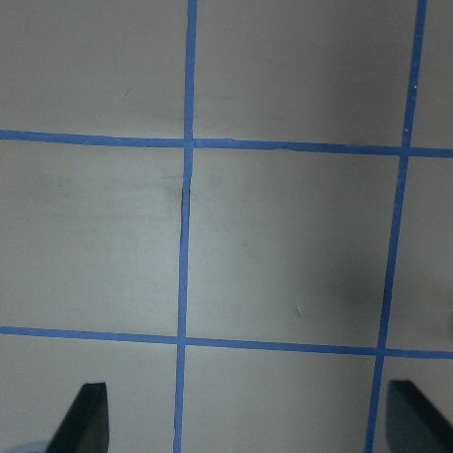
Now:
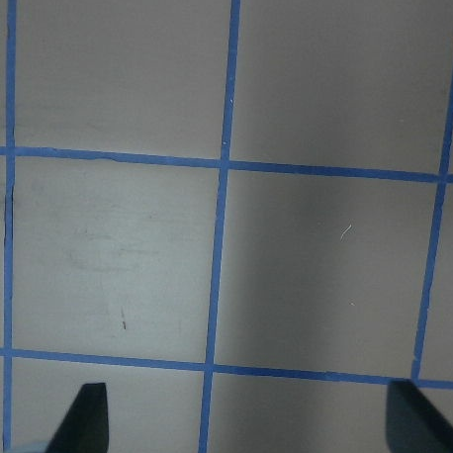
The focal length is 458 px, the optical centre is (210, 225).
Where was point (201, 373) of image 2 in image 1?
[372, 357]
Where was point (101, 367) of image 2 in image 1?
[272, 353]
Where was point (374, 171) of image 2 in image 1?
out of view
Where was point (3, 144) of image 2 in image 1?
[181, 136]
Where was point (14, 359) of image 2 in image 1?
[187, 347]
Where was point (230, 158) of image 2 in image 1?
[412, 145]
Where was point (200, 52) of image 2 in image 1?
[385, 38]
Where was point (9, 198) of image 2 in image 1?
[186, 190]
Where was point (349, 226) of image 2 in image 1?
out of view
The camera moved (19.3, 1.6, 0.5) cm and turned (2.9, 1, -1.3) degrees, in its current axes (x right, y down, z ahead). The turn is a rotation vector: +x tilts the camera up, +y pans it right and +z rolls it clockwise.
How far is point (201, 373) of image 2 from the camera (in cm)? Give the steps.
Same point in image 1: (372, 357)
Lens distortion: small
With the camera's turn undone = (372, 357) rotated by (-2.9, -1, 1.3) degrees = (362, 385)
Parallax in x = 362 - 201 = 161 px
Pixels from centre = 362 - 210 = 152 px
Depth = (focal length * move right - pixels from centre * move ahead) / parallax = (458 * 19.3 - 152 * 0.5) / 161 = (8839.4 - 76) / 161 = 8763.4 / 161 = 54.4 cm
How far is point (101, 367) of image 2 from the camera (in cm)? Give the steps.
Same point in image 1: (272, 353)
Lens distortion: small
With the camera's turn undone = (272, 353) rotated by (-2.9, -1, 1.3) degrees = (262, 379)
Parallax in x = 262 - 101 = 161 px
Pixels from centre = 262 - 210 = 52 px
Depth = (focal length * move right - pixels from centre * move ahead) / parallax = (458 * 19.3 - 52 * 0.5) / 161 = (8839.4 - 26) / 161 = 8813.4 / 161 = 54.7 cm
